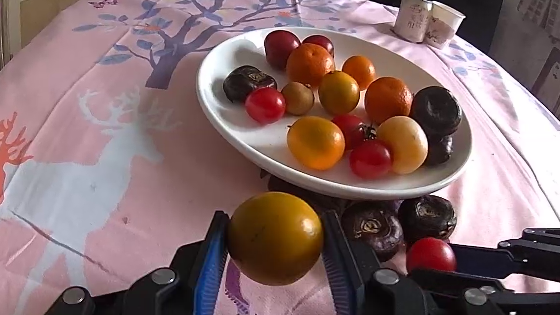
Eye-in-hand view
Give the depth of the pink deer-print cloth relative to the camera. (Unit: meters)
=> 0.192 m.
will need to grip the red tomato at (265,104), how wide is it
(Unit: meters)
=> 0.031 m.
Estimate how far from the lens the red tomato at (265,104) is. (Unit: meters)
=> 0.233 m.
